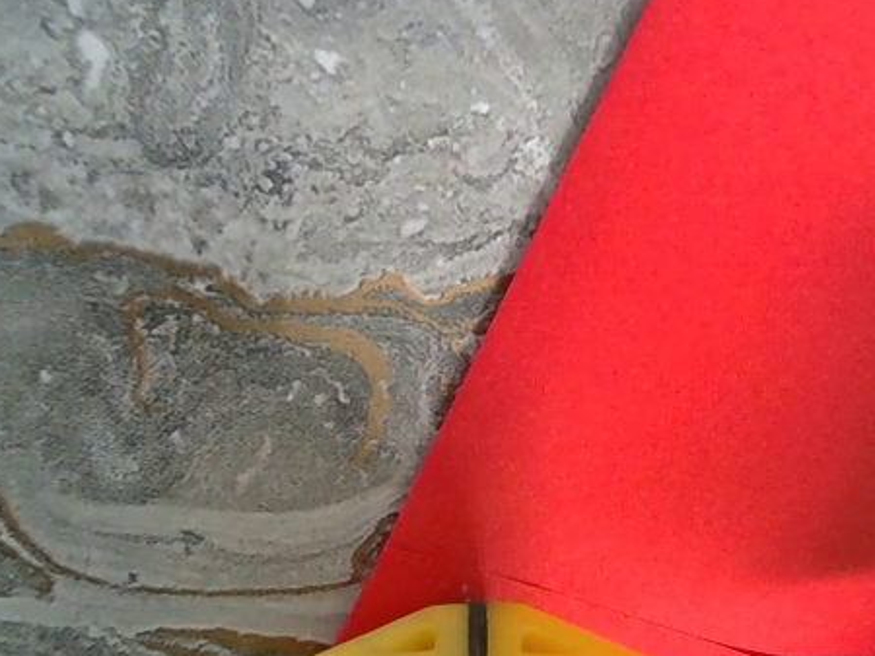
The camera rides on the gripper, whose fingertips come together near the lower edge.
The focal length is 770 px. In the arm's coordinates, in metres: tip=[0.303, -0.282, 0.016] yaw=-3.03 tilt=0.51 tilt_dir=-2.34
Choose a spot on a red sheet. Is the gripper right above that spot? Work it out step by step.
Red sheet: pixel (716, 435)
Going straight down, the gripper lands at: (468, 642)
Gap right in the picture ≈ 0.036 m
Gap up in the picture ≈ 0.023 m
Picture right, in the arm's axes = (cos(yaw), sin(yaw)) = (cos(-3.03), sin(-3.03)) = (-0.994, -0.111)
Picture up, in the arm's axes = (-sin(yaw), cos(yaw)) = (0.111, -0.994)
Move = gap right × picture right + gap up × picture up = 0.036 × (-0.994, -0.111) + 0.023 × (0.111, -0.994) = (-0.033, -0.027) m
Goal = tip + move = (0.303, -0.282) + (-0.033, -0.027) = (0.270, -0.309) m
Length of the move = √((-0.033)² + (-0.027)²) = 0.043 m
Lined up (within 0.02 m)? 0.043 ≥ 0.02, so no
